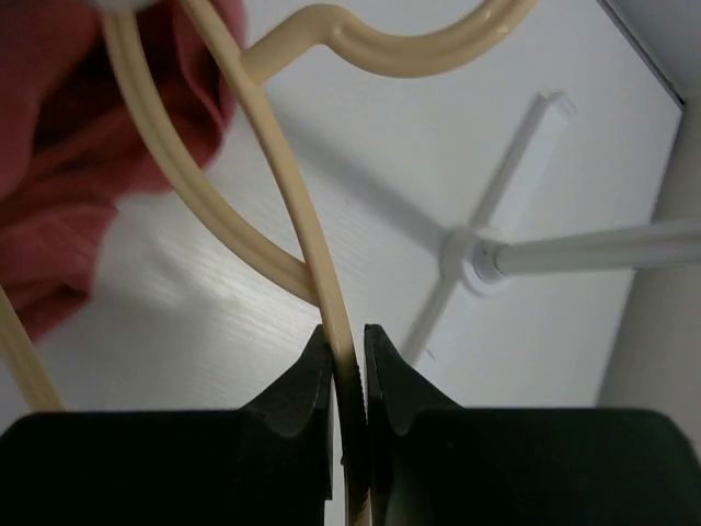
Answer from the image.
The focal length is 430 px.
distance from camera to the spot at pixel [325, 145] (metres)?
Around 0.310 m.

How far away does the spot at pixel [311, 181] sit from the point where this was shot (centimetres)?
Around 30.4 cm.

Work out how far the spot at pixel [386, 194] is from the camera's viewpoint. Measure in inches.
Around 13.1 in.

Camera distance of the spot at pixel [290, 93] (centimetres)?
Around 29.8 cm.

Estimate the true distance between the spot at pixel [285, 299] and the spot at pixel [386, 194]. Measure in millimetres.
Around 112 mm.

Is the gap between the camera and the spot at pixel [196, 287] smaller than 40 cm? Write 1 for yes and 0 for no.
1

